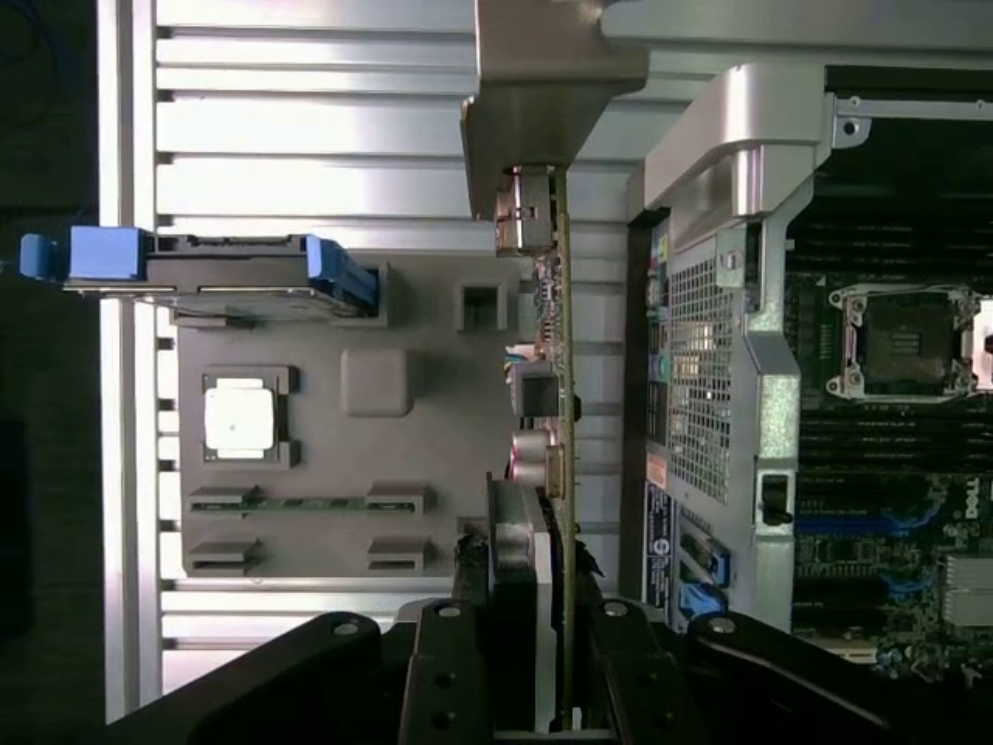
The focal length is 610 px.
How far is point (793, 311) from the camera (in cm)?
38.1
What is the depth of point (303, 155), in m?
0.392
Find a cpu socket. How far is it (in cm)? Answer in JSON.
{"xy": [905, 332], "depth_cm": 38.3}
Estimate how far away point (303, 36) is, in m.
0.388
